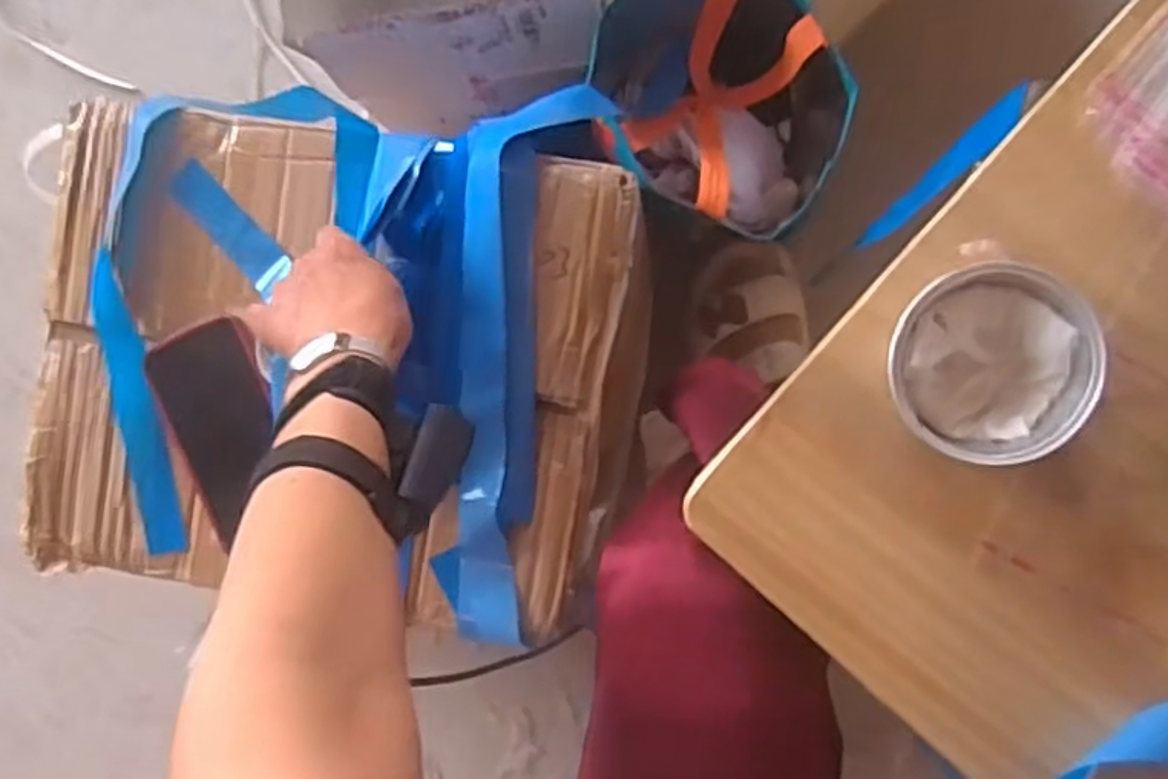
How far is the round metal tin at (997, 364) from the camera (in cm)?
39.5
